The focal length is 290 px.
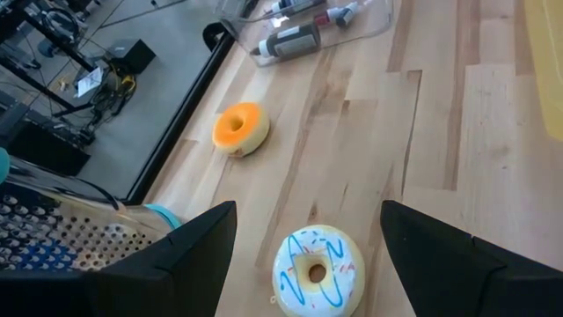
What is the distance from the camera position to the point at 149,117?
2.545 m

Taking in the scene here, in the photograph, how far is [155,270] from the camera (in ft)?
0.186

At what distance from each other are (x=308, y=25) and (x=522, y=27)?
254 mm

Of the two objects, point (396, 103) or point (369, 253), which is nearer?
point (369, 253)

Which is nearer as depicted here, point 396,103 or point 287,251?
point 287,251

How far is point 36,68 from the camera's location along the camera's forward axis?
3431 millimetres

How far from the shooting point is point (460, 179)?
0.837 ft

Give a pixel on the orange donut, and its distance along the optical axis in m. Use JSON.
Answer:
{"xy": [239, 128], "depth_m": 0.395}

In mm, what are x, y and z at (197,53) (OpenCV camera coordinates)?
(-858, -1068, 2815)

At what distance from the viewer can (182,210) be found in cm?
38.4

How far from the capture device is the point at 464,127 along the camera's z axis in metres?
0.279

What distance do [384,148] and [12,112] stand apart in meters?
2.991

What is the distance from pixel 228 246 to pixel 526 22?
402 millimetres

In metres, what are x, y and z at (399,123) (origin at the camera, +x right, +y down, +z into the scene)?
(0.127, -0.041, 0.312)

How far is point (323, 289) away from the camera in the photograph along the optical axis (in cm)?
22.7

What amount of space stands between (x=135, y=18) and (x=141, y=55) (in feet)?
4.942

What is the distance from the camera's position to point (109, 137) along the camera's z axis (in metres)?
2.654

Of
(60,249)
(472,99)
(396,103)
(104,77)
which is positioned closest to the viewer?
(60,249)
